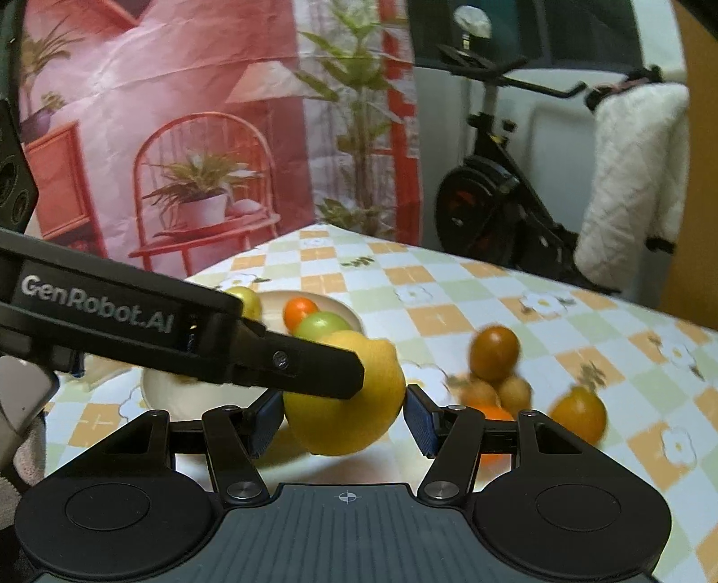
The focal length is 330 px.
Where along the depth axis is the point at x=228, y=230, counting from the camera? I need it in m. 0.922 meters
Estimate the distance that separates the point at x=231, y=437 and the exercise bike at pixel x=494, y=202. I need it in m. 1.206 meters
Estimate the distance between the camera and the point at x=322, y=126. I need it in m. 0.880 meters
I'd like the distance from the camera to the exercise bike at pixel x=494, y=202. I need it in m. 1.057 meters
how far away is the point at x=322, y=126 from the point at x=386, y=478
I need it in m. 0.962 meters
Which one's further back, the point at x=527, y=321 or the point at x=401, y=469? the point at x=527, y=321
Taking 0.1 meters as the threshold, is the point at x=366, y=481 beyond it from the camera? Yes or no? yes
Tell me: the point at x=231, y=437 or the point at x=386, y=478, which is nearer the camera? the point at x=231, y=437
